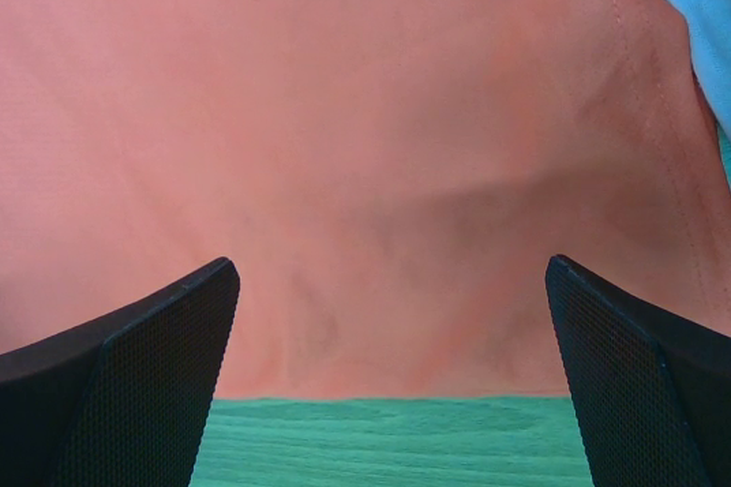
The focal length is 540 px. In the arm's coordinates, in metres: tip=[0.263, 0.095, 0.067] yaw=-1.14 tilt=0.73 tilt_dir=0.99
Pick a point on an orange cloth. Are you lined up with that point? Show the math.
Orange cloth: pixel (386, 86)
Going straight down, the gripper lands at: (457, 214)
Offset right in the image ≈ -0.027 m
Offset up in the image ≈ 0.047 m
Image right, in the arm's axes = (cos(yaw), sin(yaw)) = (cos(-1.14), sin(-1.14)) = (0.418, -0.909)
Image up, in the arm's axes = (-sin(yaw), cos(yaw)) = (0.909, 0.418)
Move = offset right · image right + offset up · image up = -0.027 · (0.418, -0.909) + 0.047 · (0.909, 0.418) = (0.031, 0.044) m
Goal = tip + move = (0.263, 0.095) + (0.031, 0.044) = (0.294, 0.139) m
Distance to move = √(0.031² + 0.044²) = 0.054 m
Lined up (within 0.02 m)? 0.054 ≥ 0.02, so no
